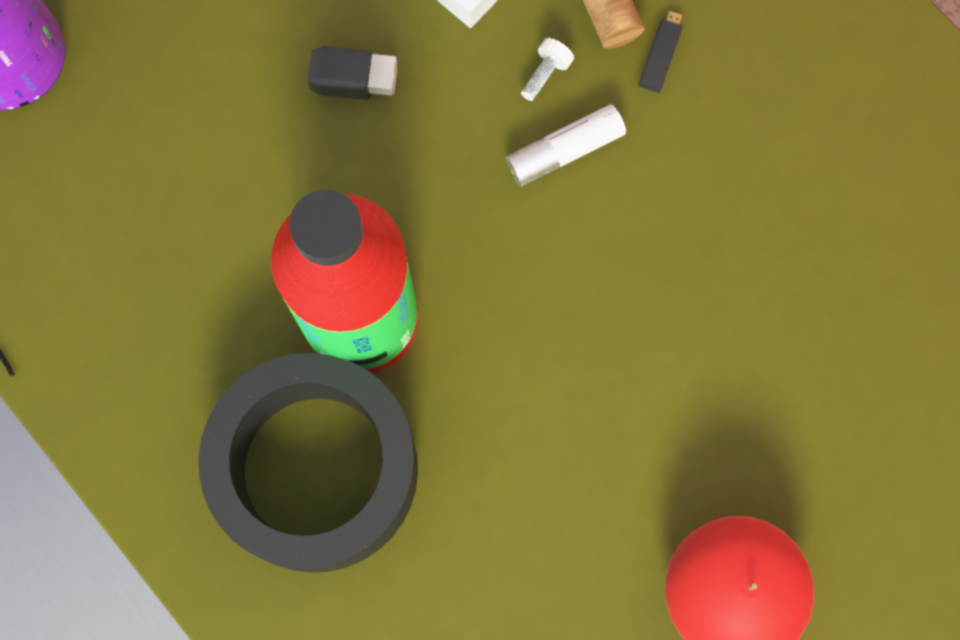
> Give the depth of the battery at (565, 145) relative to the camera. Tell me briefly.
About 0.795 m from the camera.
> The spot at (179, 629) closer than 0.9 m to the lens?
No
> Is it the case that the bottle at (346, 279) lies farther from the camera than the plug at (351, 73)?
No
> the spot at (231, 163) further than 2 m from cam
No
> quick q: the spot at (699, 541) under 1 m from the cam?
Yes
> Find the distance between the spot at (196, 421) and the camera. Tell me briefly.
Around 0.781 m.
